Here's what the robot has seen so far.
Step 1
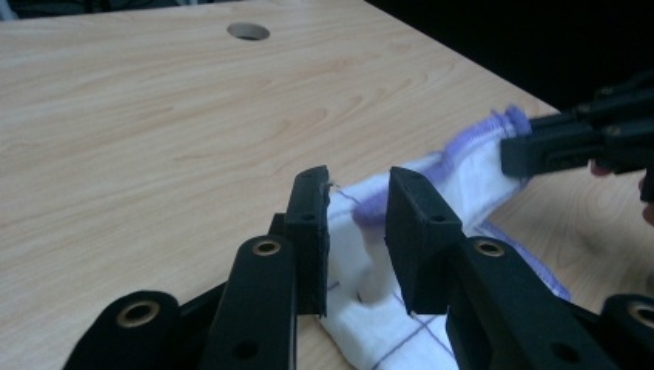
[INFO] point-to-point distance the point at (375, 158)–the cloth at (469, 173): 11.7 centimeters
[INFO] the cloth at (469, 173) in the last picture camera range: 16.4 centimeters
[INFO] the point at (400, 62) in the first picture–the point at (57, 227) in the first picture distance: 37.4 centimeters
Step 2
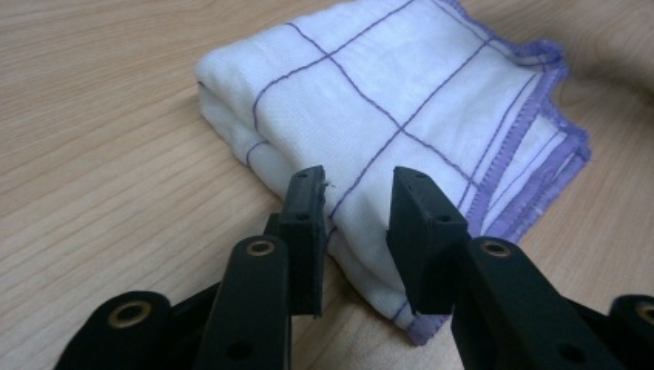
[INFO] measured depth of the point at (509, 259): 6.5 centimeters
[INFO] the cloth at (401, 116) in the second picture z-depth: 13.2 centimeters
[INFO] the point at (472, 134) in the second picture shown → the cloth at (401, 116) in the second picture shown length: 3.5 centimeters
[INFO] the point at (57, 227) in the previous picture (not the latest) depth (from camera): 18.3 centimeters
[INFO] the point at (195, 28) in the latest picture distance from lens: 17.4 centimeters
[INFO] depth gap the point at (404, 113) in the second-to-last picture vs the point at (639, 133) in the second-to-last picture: 18.4 centimeters
